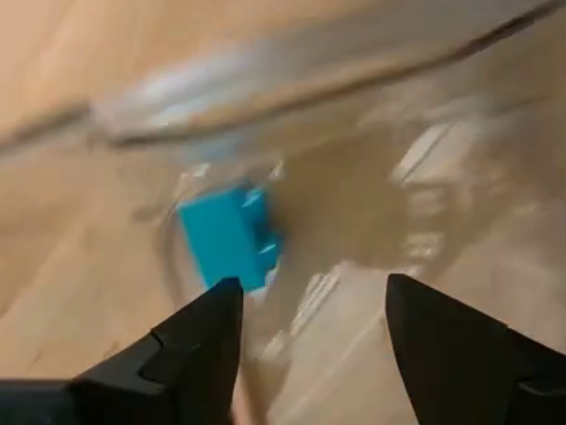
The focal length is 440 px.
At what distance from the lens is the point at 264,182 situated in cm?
16.5

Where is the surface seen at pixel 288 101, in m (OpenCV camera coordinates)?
(0.002, -0.041, 0.161)

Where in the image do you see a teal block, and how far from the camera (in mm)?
(229, 237), 145 mm

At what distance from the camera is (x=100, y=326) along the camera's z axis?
0.579 ft

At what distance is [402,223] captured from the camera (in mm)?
165

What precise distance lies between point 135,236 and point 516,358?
0.142 meters

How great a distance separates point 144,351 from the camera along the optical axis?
0.215 ft

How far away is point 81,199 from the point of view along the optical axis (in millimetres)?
169

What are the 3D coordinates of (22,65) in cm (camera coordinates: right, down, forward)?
(-9.8, -5.5, 16.2)

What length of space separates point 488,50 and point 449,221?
6.2 cm

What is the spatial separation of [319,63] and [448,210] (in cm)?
7.2

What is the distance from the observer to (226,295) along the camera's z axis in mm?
90

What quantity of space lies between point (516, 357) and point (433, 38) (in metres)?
0.125

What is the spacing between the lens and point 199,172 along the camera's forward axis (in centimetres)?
16.6

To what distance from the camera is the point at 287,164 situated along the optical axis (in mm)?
164
